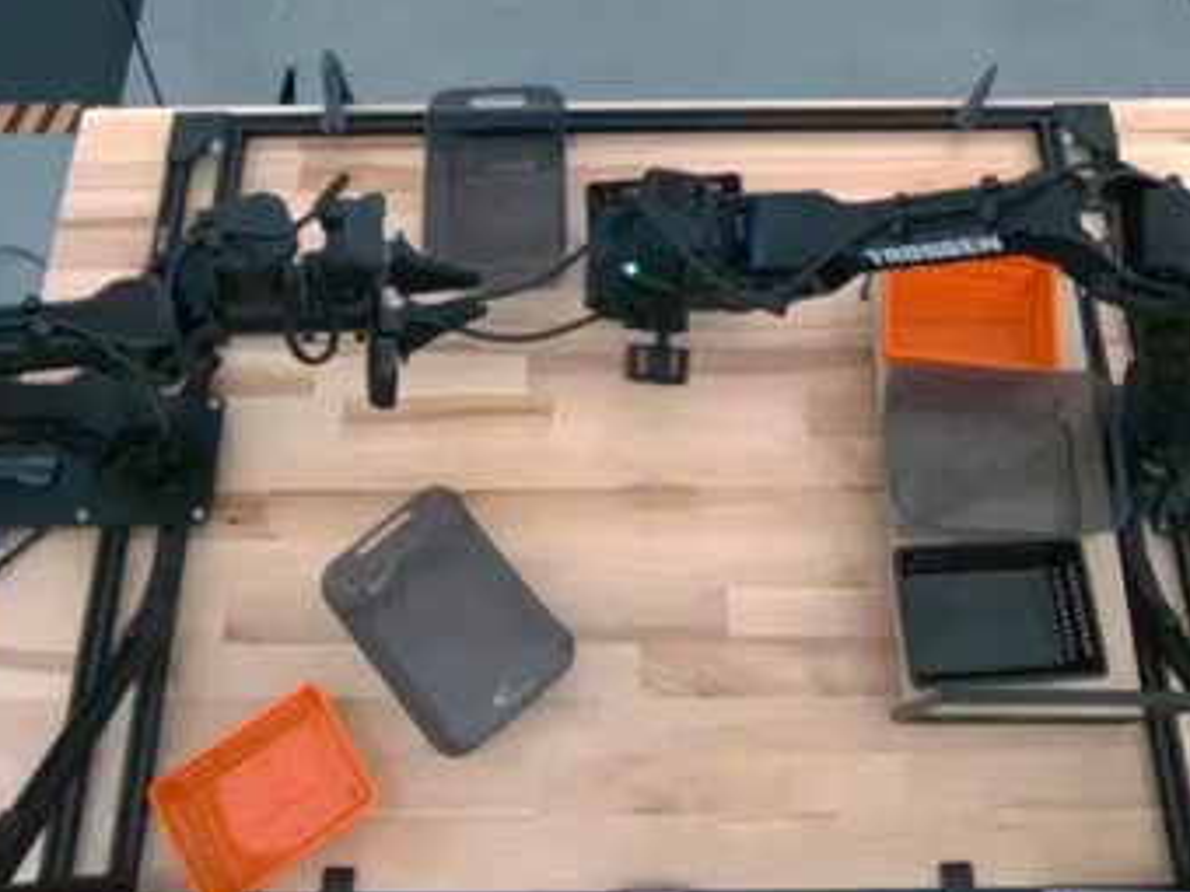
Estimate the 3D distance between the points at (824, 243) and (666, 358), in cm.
22.0
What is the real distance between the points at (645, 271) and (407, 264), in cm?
21.8
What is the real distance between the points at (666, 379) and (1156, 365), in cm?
38.0
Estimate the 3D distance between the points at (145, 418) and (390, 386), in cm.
22.7
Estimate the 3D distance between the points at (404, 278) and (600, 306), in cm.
17.2
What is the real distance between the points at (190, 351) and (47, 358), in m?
0.095
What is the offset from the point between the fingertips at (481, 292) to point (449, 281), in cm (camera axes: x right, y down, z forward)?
-2.7, -0.9, 0.6
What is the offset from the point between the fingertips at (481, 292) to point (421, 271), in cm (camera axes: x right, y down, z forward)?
-4.8, -1.7, -0.7
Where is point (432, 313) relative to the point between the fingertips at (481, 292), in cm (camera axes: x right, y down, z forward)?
-3.4, 1.7, -3.9
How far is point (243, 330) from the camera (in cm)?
86.6
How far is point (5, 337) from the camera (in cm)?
75.8
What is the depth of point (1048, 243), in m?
0.698
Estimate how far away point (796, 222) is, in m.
0.783
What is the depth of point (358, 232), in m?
0.840
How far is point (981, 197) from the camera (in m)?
0.725
